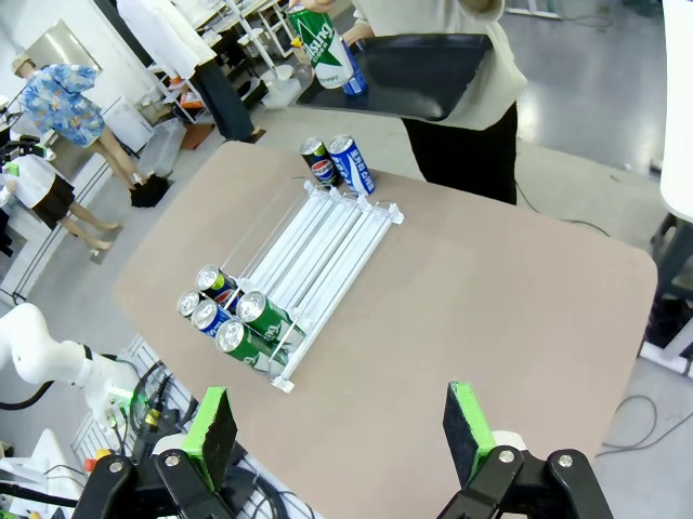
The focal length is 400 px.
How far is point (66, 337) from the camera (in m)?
2.64
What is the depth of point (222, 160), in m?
1.11
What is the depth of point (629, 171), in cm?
151.7
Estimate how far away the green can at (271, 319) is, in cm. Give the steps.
Actual span: about 5.0 cm
Endpoints: (260, 334), (280, 308)
Span in the image = sqrt((280 - 260)^2 + (334 - 308)^2) = 33 px
Depth = focal length * actual span / span in the image = 400 * 5.0 / 33 = 60.6 cm
